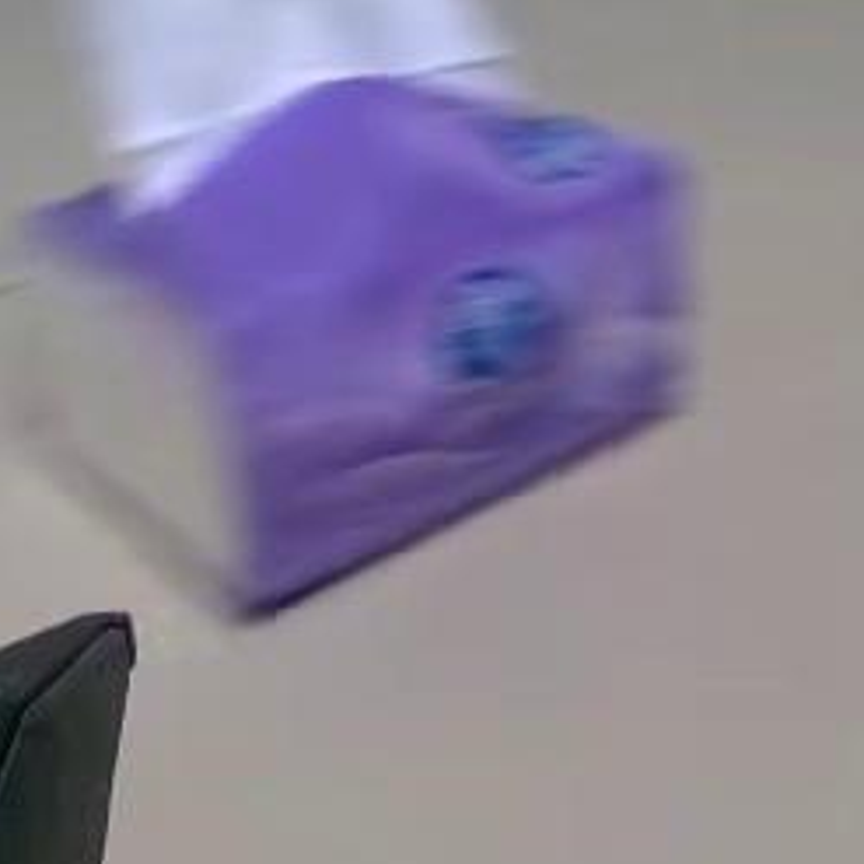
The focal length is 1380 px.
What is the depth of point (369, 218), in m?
0.254
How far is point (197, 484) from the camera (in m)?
0.256
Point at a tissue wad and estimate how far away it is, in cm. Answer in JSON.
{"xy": [407, 302], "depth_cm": 25.3}
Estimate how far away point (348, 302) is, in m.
0.246
